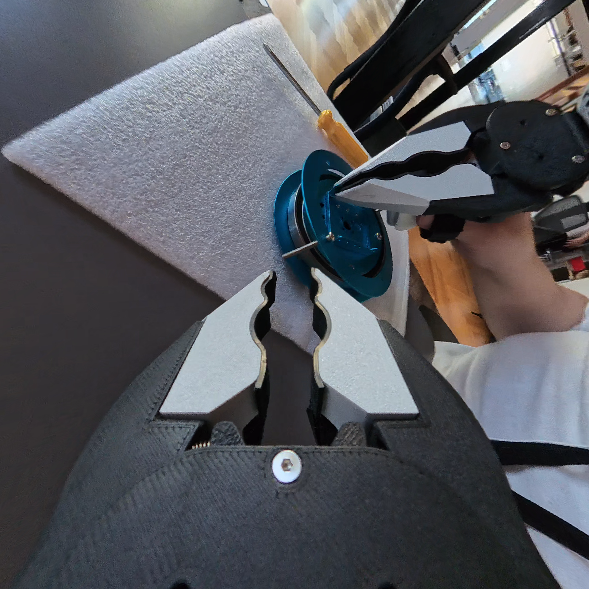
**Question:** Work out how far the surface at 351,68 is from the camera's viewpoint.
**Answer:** 100.4 cm

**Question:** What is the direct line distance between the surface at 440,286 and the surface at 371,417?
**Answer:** 256.0 cm

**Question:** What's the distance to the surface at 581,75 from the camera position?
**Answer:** 426.4 cm

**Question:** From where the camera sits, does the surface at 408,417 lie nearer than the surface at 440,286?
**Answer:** yes

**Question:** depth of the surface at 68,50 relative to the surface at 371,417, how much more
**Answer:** 6.5 cm

